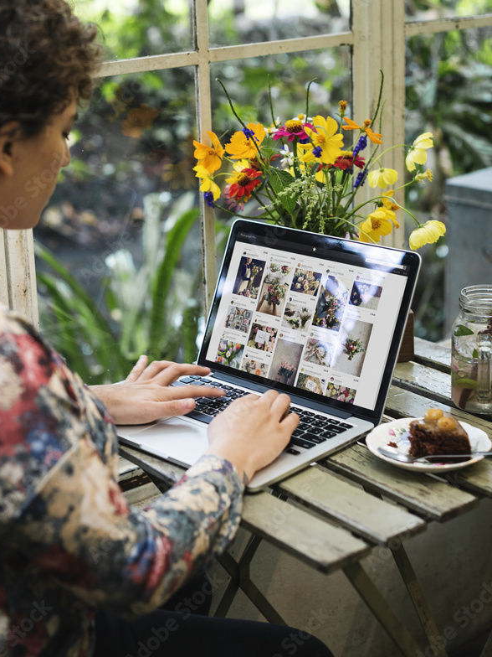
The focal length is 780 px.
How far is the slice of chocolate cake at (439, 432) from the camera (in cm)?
113.1
